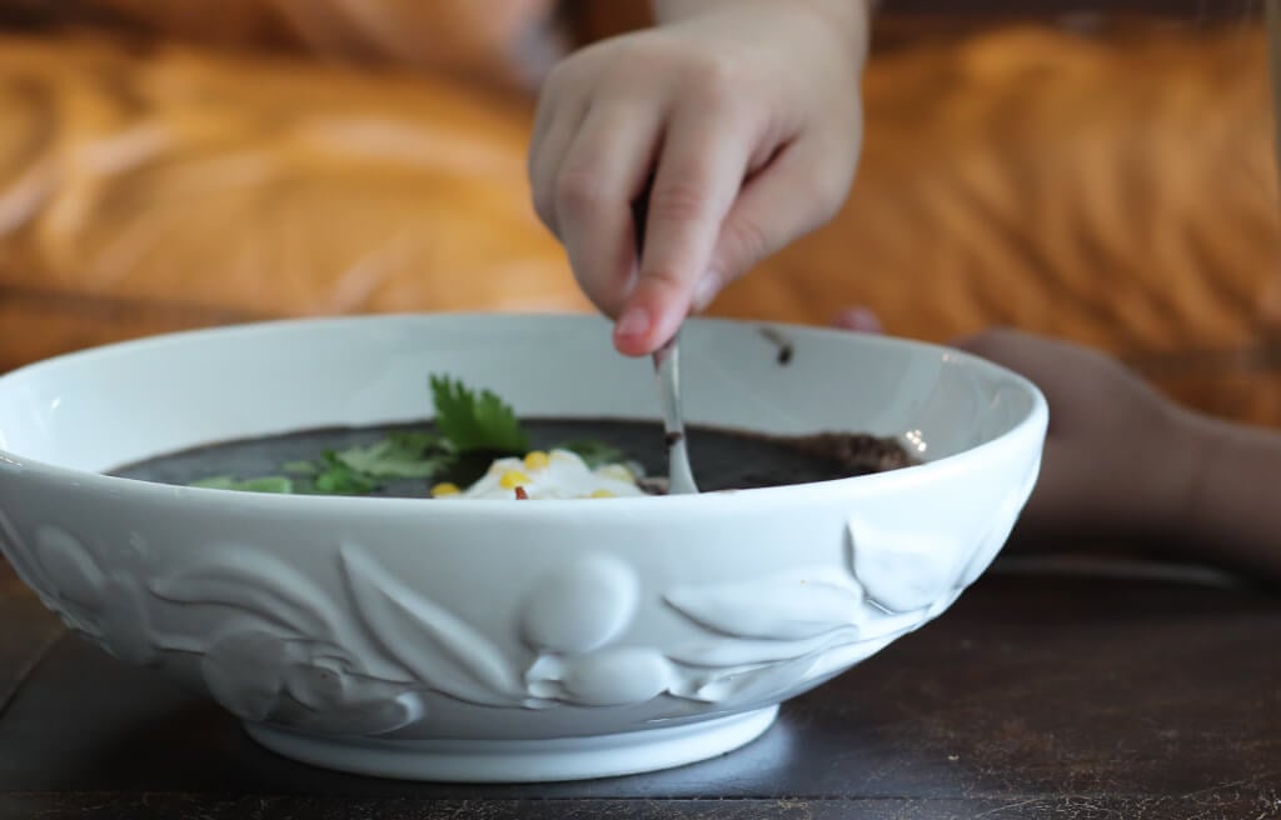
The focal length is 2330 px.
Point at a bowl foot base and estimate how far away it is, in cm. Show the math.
Position in the image: (522, 753)
Edge pixels: (253, 736), (771, 721)
Apparent size = √((771 − 253)² + (736 − 721)²) = 518 px
Actual size ≈ 9.0 cm
Depth = focal length × actual size ÷ apparent size = 2330 × 9.0 ÷ 518 = 40.5 cm
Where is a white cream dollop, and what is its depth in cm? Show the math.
Position in the image: (552, 479)
Edge pixels: (455, 495), (634, 479)
Apparent size = √((634 − 455)² + (495 − 479)²) = 180 px
Actual size ≈ 3.5 cm
Depth = focal length × actual size ÷ apparent size = 2330 × 3.5 ÷ 180 = 45.3 cm
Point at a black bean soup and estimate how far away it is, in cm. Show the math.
Position in the image: (631, 439)
Edge pixels: (118, 471), (912, 458)
Apparent size = √((912 − 118)² + (471 − 458)²) = 794 px
Actual size ≈ 16.9 cm
Depth = focal length × actual size ÷ apparent size = 2330 × 16.9 ÷ 794 = 49.6 cm
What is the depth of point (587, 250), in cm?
46.4
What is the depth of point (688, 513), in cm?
36.5
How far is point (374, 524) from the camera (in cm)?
36.2
